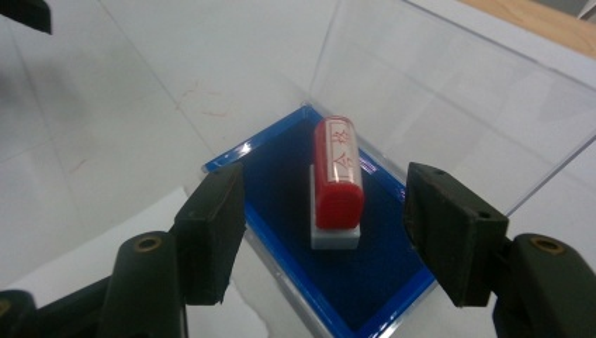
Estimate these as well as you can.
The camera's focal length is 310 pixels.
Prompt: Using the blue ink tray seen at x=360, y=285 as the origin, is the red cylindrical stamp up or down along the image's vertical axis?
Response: up

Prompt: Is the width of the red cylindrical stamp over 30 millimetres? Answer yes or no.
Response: no

